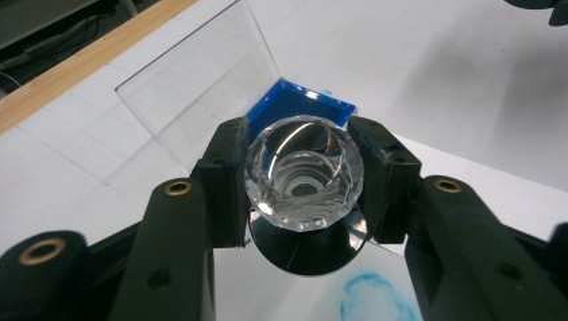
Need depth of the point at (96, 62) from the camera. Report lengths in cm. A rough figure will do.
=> approximately 40 centimeters
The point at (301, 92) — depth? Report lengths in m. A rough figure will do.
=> approximately 0.29 meters
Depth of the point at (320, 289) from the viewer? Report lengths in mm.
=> approximately 195 millimeters
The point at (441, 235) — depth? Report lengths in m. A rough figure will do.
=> approximately 0.07 meters
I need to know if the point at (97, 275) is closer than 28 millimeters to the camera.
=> no
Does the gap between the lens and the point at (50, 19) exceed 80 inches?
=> no
